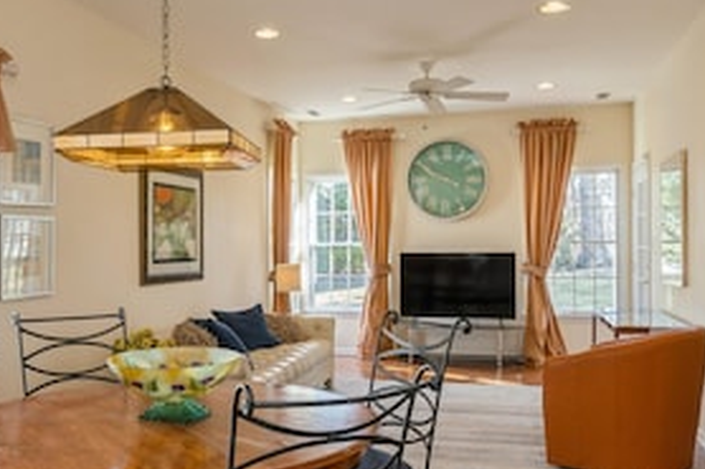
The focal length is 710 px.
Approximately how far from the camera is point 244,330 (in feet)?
19.2

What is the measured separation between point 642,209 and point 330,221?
3.48m

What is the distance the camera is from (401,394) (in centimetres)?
177

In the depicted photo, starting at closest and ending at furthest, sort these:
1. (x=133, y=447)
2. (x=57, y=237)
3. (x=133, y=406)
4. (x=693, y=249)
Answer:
(x=133, y=447) → (x=133, y=406) → (x=57, y=237) → (x=693, y=249)

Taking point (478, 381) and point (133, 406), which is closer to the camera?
point (133, 406)

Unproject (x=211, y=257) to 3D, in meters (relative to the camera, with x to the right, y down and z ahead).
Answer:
(-1.27, 0.20, 6.31)

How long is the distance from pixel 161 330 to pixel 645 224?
15.3 ft

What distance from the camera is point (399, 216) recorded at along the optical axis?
8.41 meters

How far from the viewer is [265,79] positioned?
21.0ft

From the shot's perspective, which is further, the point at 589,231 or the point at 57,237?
the point at 589,231

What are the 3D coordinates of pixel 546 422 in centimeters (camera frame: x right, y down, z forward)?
(116, 114, 441)

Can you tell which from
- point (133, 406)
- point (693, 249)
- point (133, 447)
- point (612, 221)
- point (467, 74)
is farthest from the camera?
point (612, 221)

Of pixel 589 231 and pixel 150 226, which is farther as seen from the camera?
pixel 589 231

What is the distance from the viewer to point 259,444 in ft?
6.54

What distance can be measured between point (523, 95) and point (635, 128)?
1.36 metres

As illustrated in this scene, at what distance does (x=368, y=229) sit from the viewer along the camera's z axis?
833 cm

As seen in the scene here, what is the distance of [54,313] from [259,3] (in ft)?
7.34

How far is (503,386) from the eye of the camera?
669 centimetres

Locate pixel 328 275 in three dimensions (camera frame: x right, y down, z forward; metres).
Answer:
(-0.31, 0.50, 8.75)

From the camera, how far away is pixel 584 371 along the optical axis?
14.0 ft

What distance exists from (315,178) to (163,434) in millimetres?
6712

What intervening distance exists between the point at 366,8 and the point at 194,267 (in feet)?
8.51

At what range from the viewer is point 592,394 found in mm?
4250
